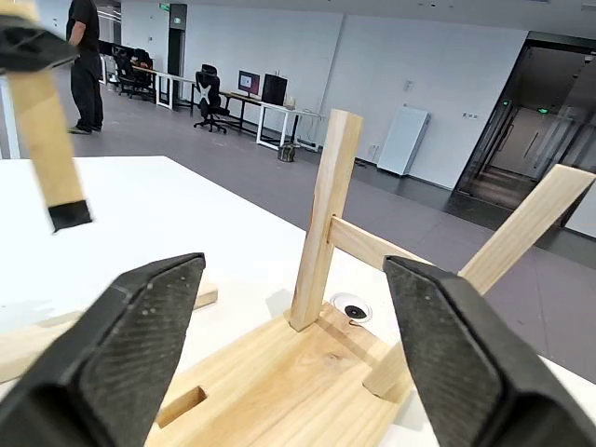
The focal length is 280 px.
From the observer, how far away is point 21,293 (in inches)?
10.90

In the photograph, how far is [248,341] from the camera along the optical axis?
0.267 metres

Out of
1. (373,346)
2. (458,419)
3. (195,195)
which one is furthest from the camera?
(195,195)

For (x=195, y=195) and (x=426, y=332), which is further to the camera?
(x=195, y=195)

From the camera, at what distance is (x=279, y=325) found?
0.974ft

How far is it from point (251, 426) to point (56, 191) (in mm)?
211

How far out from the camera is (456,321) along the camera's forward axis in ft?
0.204

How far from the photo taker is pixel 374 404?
0.785ft

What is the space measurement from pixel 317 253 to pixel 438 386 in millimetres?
214

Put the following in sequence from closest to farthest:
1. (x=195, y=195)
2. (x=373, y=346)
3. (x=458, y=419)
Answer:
(x=458, y=419) → (x=373, y=346) → (x=195, y=195)

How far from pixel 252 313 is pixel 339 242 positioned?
0.450 feet

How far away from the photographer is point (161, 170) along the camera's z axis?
694 mm

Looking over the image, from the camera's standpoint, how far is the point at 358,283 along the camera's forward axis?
1.454 feet

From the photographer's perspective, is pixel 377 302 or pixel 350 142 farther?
pixel 377 302

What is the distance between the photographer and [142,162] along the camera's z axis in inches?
28.04

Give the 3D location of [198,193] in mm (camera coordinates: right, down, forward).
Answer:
(-215, -104, 619)

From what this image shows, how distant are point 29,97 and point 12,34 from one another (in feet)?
0.115

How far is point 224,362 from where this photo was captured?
0.241 meters

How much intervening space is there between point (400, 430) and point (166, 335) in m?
0.249

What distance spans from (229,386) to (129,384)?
0.183 meters

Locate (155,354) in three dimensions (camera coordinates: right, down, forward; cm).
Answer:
(-3.5, 2.8, 7.1)

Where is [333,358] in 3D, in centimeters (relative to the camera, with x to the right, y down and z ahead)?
(3.6, 11.4, 27.4)

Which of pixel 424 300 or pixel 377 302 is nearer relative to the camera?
pixel 424 300
